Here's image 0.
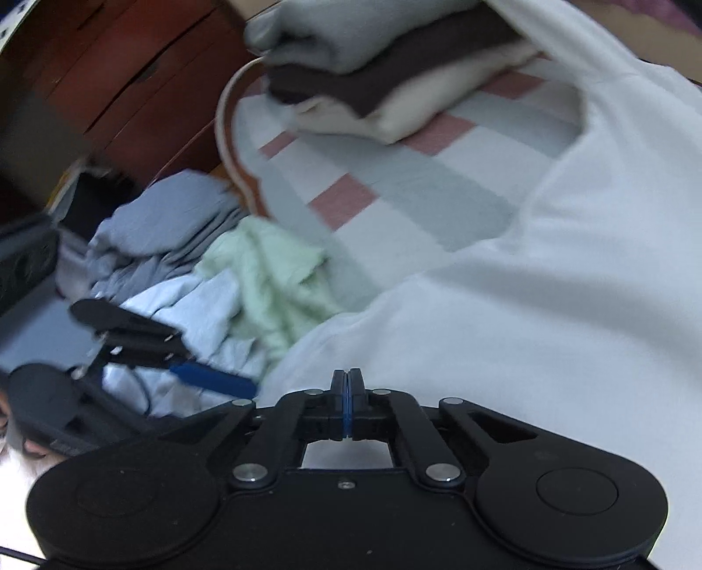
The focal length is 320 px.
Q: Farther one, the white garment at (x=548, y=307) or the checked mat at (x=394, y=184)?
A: the checked mat
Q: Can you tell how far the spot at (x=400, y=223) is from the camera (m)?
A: 0.263 m
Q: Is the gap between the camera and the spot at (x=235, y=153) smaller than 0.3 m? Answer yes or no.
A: no
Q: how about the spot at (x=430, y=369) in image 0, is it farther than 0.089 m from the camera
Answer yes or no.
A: yes
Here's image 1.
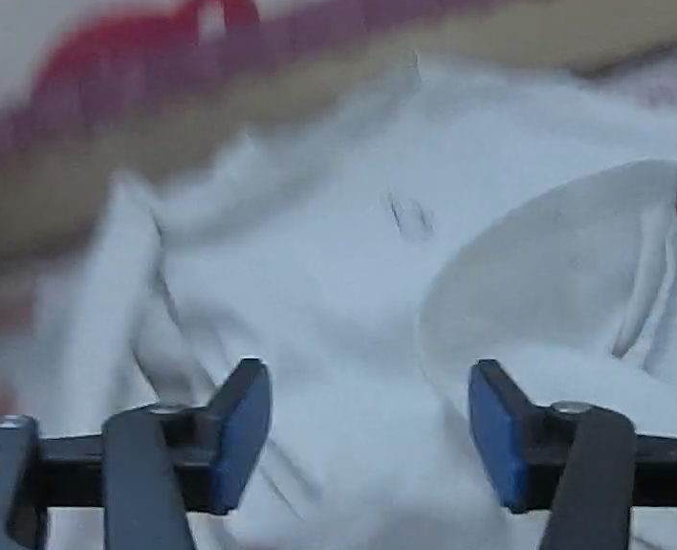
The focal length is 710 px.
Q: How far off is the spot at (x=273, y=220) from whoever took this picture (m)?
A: 0.462 m
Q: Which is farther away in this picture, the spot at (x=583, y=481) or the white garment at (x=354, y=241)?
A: the white garment at (x=354, y=241)
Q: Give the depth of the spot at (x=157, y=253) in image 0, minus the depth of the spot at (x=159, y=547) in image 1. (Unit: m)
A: 0.300 m
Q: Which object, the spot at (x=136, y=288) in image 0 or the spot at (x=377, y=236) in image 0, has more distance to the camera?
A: the spot at (x=136, y=288) in image 0
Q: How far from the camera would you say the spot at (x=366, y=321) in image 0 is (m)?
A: 0.188 m
